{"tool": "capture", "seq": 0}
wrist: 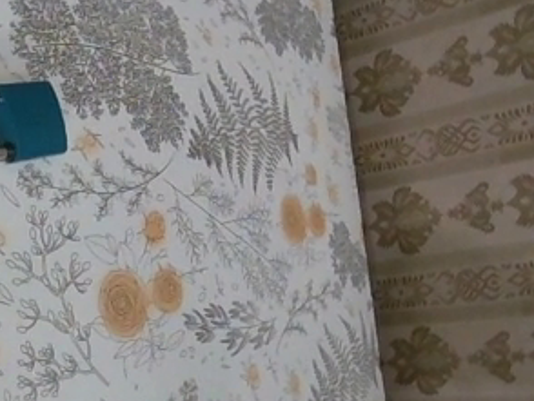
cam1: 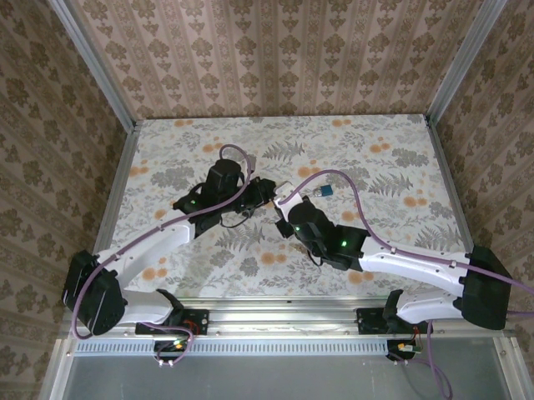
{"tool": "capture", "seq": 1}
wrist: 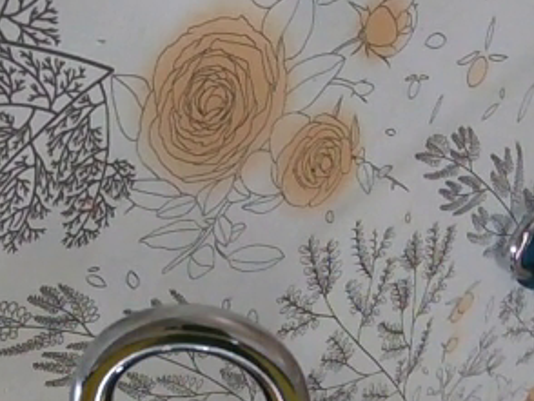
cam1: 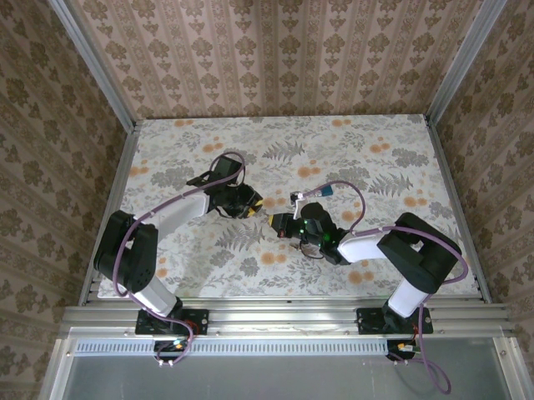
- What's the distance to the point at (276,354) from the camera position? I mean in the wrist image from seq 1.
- It's 8.2 cm away.
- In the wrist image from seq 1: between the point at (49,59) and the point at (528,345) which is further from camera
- My answer is the point at (528,345).
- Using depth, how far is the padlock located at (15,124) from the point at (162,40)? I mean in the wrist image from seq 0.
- I get 16.0 cm.
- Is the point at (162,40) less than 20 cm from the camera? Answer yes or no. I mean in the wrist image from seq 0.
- No
